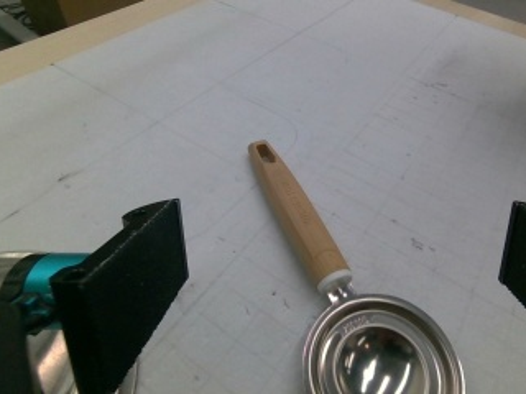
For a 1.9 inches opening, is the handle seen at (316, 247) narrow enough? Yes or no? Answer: Yes
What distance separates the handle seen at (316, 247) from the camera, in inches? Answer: The range from the camera to the handle seen at (316, 247) is 7.7 inches.
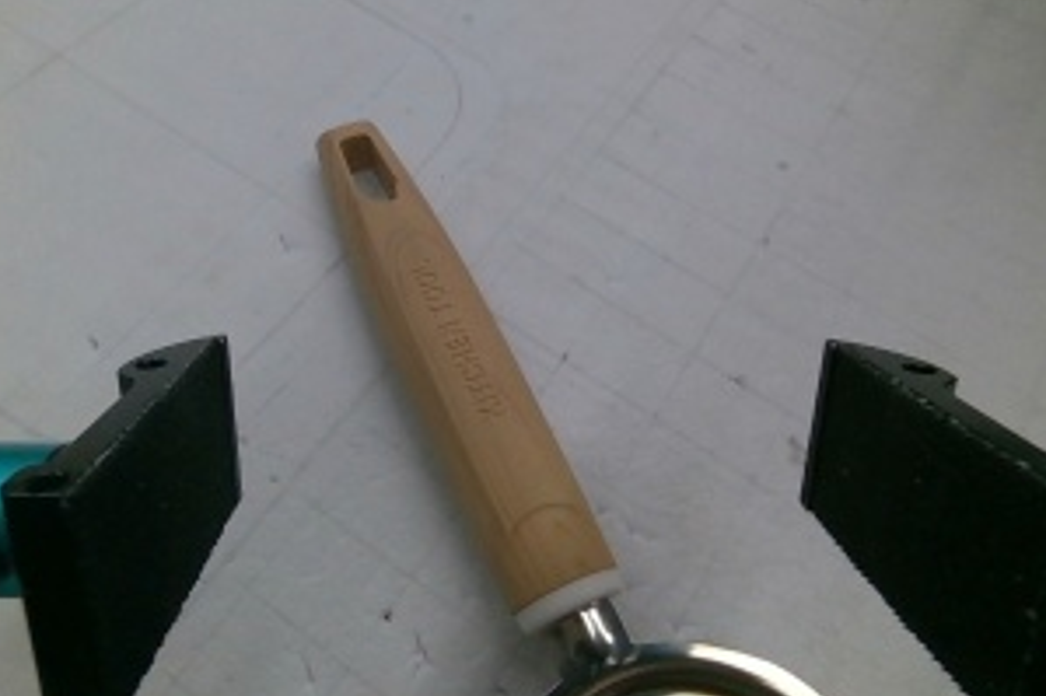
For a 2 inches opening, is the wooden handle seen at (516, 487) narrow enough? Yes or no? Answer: Yes
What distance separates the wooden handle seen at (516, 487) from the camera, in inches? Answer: The range from the camera to the wooden handle seen at (516, 487) is 5.4 inches.
